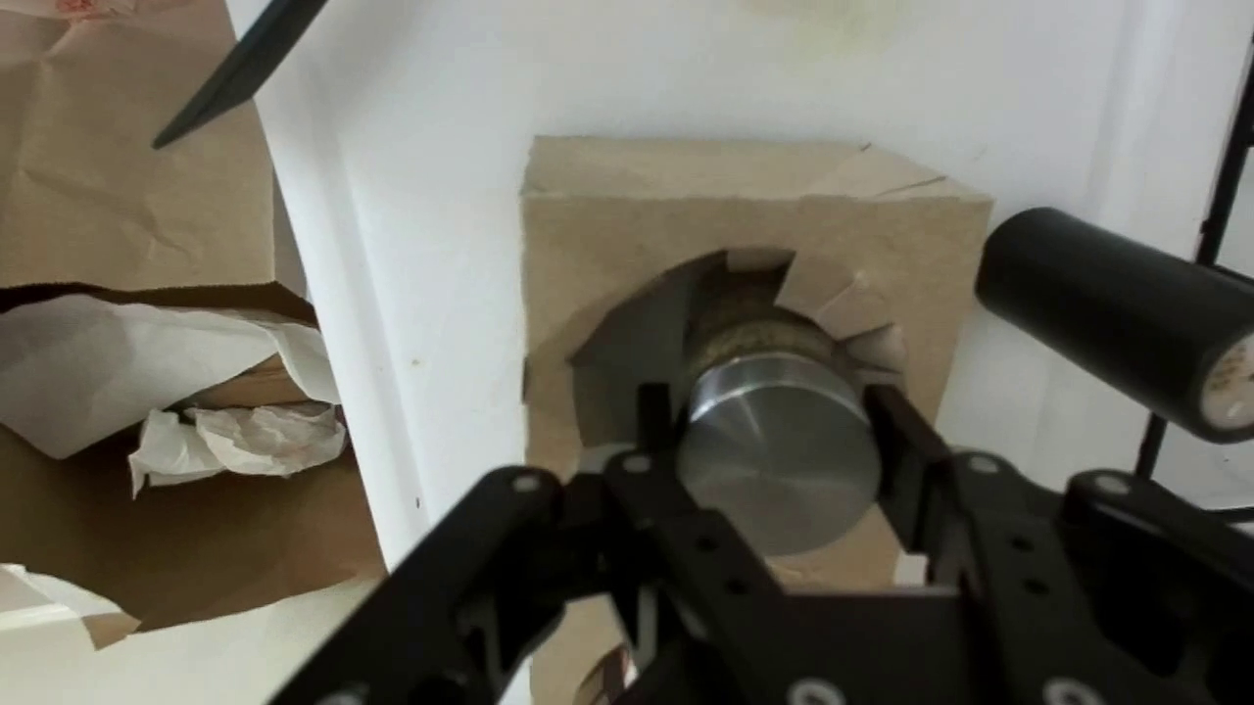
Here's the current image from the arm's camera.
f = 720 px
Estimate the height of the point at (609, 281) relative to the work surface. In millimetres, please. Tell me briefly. Measured up from the work surface, the point at (609, 281) is at 75 mm.
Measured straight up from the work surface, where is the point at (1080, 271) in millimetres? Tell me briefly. Measured up from the work surface, the point at (1080, 271) is at 40 mm.
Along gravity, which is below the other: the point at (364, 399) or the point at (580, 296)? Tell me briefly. Of the point at (364, 399) and the point at (580, 296), the point at (364, 399) is lower.
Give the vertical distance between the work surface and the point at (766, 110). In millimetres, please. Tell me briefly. Measured up from the work surface, the point at (766, 110) is at 0 mm.
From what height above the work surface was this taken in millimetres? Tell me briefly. The camera is 232 mm above the work surface.
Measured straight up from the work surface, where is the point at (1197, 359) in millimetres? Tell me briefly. Measured up from the work surface, the point at (1197, 359) is at 88 mm.
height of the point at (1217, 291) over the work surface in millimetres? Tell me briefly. The point at (1217, 291) is 74 mm above the work surface.
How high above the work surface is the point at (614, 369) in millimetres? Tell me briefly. The point at (614, 369) is 75 mm above the work surface.
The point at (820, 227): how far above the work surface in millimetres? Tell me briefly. Measured up from the work surface, the point at (820, 227) is at 78 mm.
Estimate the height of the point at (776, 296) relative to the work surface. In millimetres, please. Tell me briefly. Relative to the work surface, the height of the point at (776, 296) is 76 mm.
